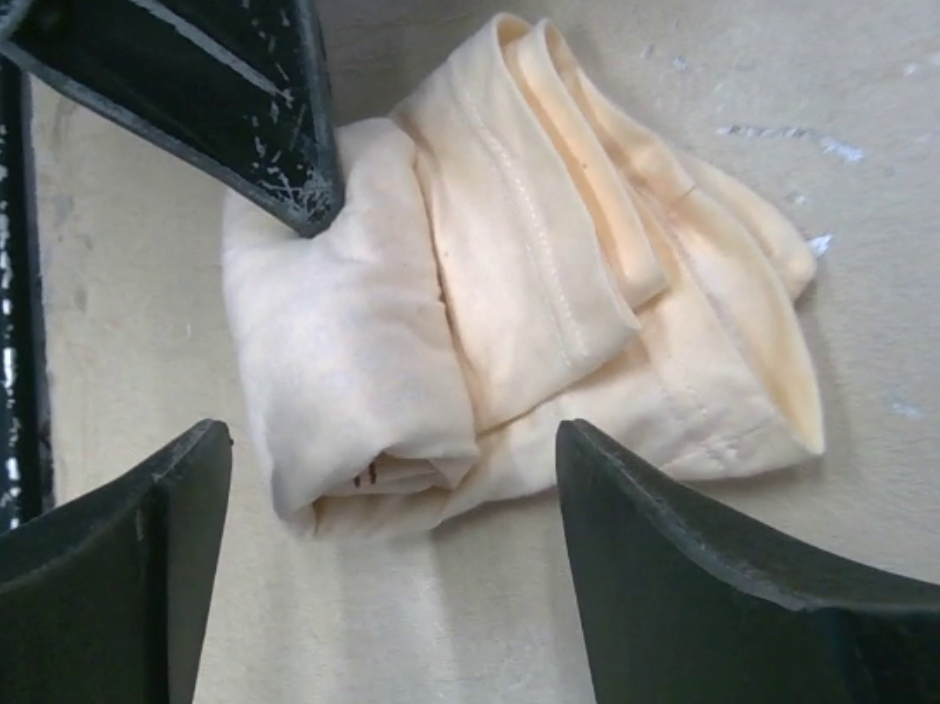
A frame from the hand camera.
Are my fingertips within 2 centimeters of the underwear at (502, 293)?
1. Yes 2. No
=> 2. No
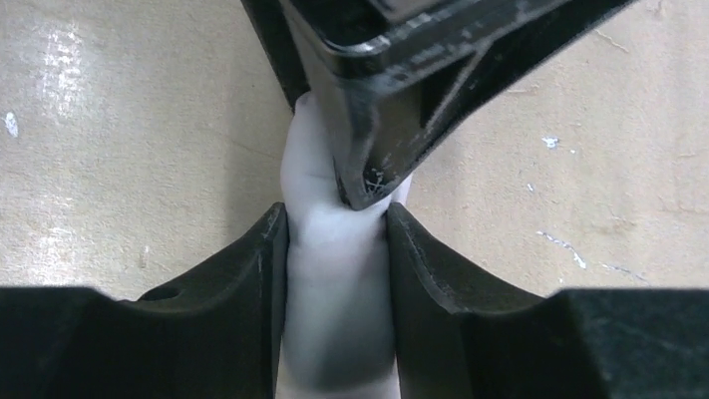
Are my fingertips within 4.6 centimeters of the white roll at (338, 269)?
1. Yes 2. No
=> 1. Yes
